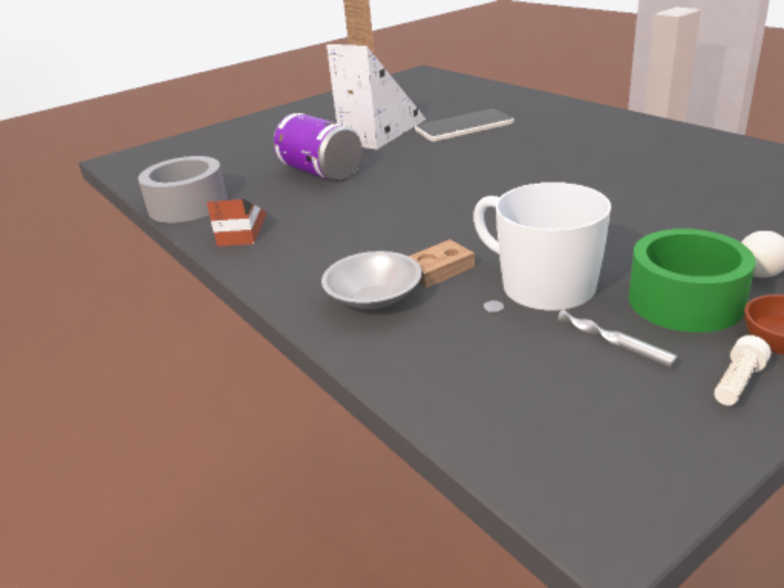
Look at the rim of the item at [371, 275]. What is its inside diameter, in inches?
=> 3 inches
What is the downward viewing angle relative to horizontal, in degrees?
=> 32 degrees
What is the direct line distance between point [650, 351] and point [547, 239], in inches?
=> 5 inches
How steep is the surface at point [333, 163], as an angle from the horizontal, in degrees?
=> 89 degrees
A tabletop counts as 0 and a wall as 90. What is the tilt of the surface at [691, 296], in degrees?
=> 90 degrees
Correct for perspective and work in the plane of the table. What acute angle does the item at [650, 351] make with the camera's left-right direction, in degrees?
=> 46 degrees
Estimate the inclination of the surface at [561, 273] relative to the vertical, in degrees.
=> 5 degrees
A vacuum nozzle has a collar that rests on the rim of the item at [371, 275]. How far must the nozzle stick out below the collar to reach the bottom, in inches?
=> 1 inch
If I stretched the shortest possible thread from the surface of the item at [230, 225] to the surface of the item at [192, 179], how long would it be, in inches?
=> 1 inch
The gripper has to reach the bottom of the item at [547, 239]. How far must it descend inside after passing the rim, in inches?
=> 3 inches
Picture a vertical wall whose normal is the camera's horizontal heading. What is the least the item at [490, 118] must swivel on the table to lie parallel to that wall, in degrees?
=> 22 degrees
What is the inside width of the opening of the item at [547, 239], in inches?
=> 4 inches
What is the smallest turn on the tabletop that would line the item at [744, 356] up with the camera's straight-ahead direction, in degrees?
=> 42 degrees
